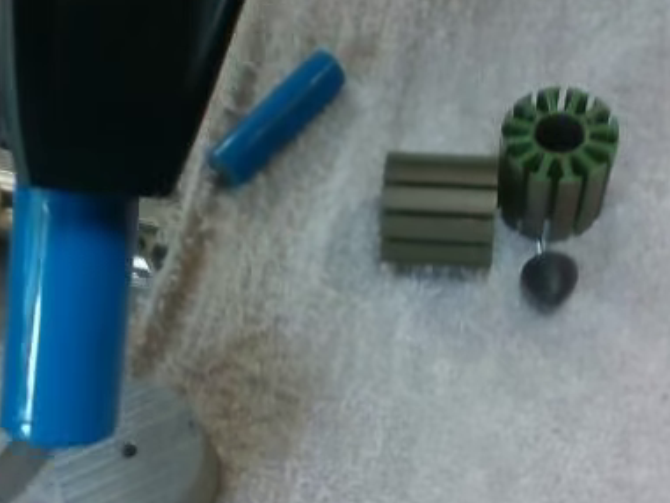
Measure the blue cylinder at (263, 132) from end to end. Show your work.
Real size ~ 6.7 cm
Edge pixels: (219, 174), (336, 63)
Size in pixels = sqrt((336 - 219)**2 + (174 - 63)**2) = 161 px
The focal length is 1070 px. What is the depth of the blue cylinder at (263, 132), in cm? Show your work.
Distance = focal length * real size / size in pixels = 1070 * 6.7 / 161 = 44.5 cm
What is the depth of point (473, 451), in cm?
36.3
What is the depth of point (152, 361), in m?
0.391
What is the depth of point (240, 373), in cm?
38.6
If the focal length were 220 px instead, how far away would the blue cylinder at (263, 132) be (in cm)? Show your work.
Distance = focal length * real size / size in pixels = 220 * 6.7 / 161 = 9.2 cm
